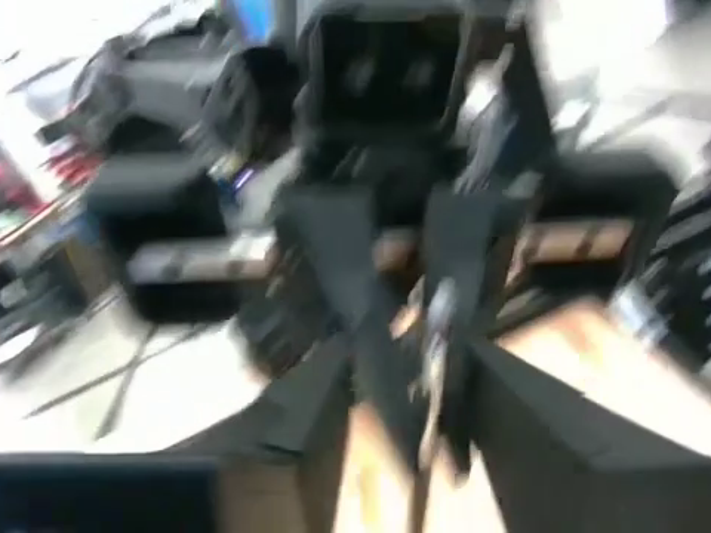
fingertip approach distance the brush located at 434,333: 18 mm
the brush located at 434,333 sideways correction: right by 9 mm
